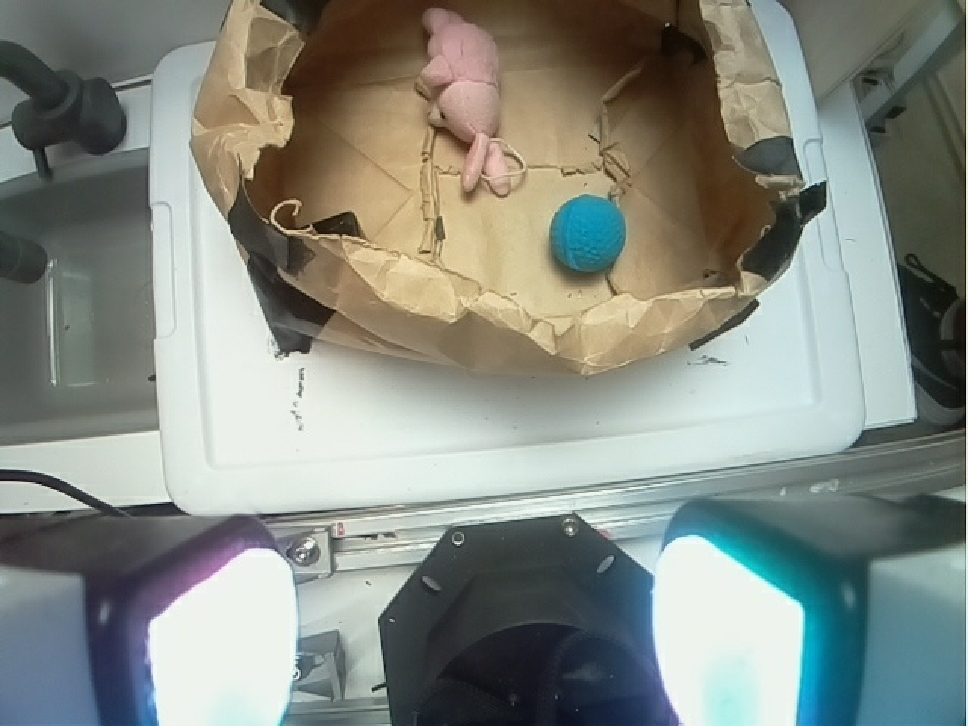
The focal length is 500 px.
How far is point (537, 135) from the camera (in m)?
0.30
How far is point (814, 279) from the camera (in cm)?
28.9
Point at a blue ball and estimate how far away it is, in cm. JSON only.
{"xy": [586, 233], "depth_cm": 26.3}
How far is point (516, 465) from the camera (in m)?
0.29
